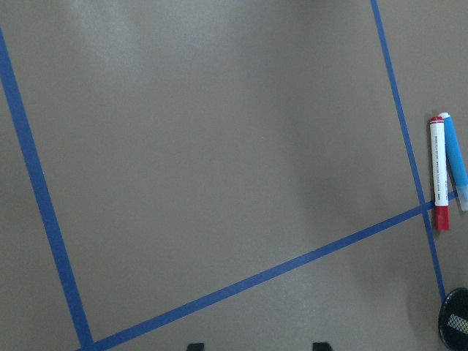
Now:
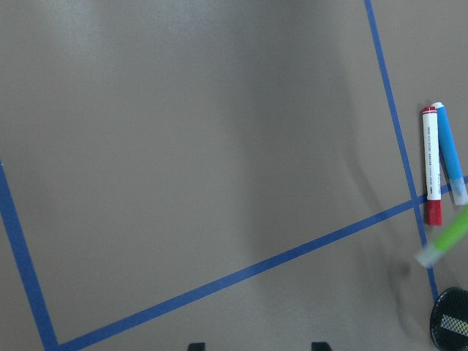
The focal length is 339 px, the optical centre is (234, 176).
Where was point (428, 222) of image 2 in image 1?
[436, 227]
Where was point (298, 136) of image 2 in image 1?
[314, 145]
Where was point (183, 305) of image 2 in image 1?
[208, 305]
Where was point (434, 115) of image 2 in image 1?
[441, 124]
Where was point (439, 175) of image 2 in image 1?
[446, 182]
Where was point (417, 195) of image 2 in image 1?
[426, 201]
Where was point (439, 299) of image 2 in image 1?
[446, 300]
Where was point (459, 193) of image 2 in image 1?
[465, 199]
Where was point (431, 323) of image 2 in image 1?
[439, 323]
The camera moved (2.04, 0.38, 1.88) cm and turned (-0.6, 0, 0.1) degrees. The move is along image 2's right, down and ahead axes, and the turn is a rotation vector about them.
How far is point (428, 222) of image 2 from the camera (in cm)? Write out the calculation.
Same point in image 1: (436, 227)
Lens distortion: small
Corrected for the turn = (436, 227) rotated by (0.6, 0, -0.1) degrees = (436, 223)
Shift in x = 436 - 428 = 8 px, too small to triangulate
Depth ≈ 41.3 cm
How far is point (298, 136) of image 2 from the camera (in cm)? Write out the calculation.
Same point in image 1: (314, 145)
Lens distortion: small
Corrected for the turn = (314, 145) rotated by (0.6, 0, -0.1) degrees = (314, 141)
Shift in x = 314 - 298 = 16 px
Pixels from centre = 314 - 234 = 80 px
Depth = (focal length * move right - pixels from centre * move ahead) / shift = (339 * 2.04 - 80 * 1.88) / 16 = (691.56 - 150.4) / 16 = 541.16 / 16 = 33.8 cm
